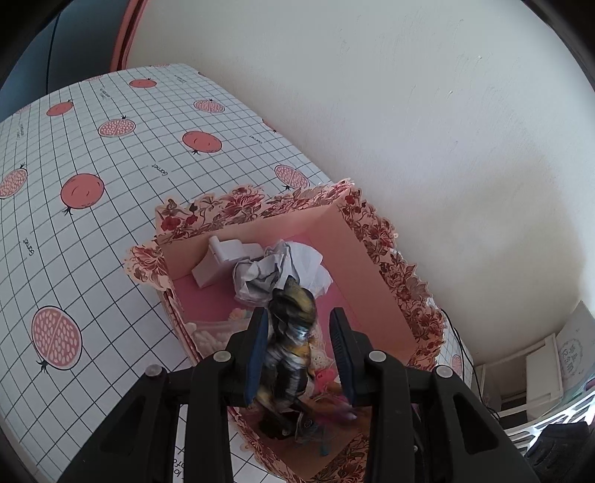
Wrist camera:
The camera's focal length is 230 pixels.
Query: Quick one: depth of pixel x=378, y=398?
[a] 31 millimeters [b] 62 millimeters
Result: [b]
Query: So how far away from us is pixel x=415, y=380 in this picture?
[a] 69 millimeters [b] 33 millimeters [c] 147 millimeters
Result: [a]
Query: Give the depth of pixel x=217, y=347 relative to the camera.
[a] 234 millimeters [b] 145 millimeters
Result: [b]
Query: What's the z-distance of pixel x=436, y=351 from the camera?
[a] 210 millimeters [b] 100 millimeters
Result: [a]
